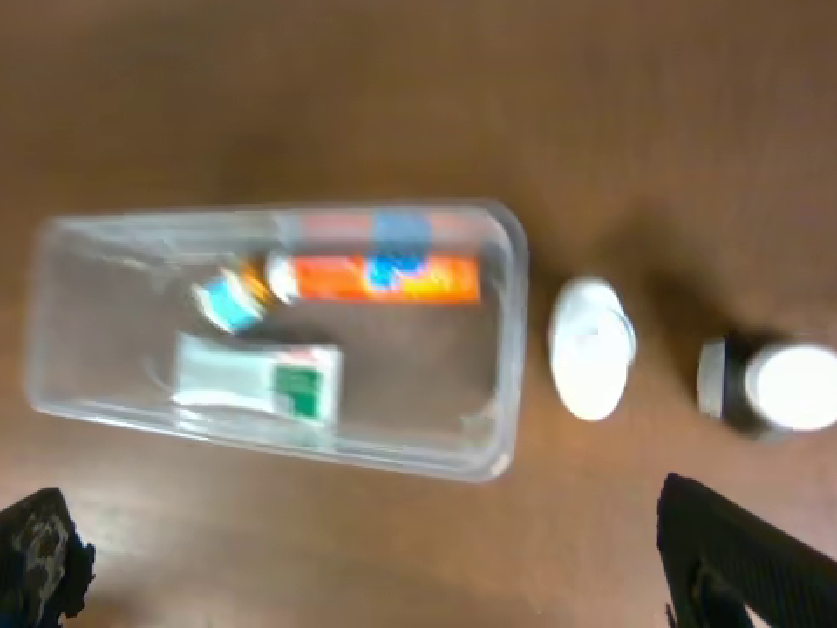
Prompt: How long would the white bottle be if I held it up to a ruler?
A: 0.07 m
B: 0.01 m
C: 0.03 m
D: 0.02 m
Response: A

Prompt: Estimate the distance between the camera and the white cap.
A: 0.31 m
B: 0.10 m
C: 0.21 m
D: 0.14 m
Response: C

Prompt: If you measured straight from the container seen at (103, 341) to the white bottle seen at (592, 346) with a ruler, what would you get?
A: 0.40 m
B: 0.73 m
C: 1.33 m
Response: A

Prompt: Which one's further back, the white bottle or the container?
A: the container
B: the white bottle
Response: A

